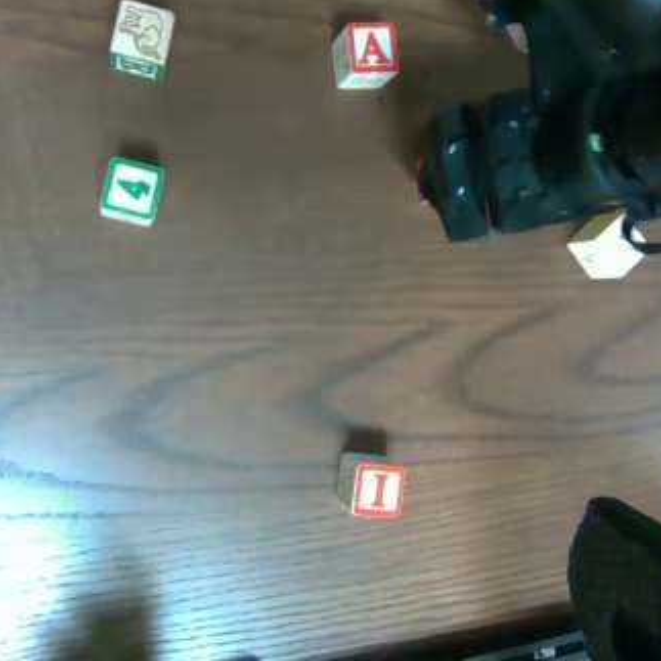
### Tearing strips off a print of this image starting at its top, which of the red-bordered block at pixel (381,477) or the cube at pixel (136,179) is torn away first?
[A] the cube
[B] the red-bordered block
A

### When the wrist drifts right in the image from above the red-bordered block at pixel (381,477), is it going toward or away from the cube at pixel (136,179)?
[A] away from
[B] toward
A

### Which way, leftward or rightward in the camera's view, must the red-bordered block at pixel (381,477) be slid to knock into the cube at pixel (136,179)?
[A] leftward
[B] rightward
A

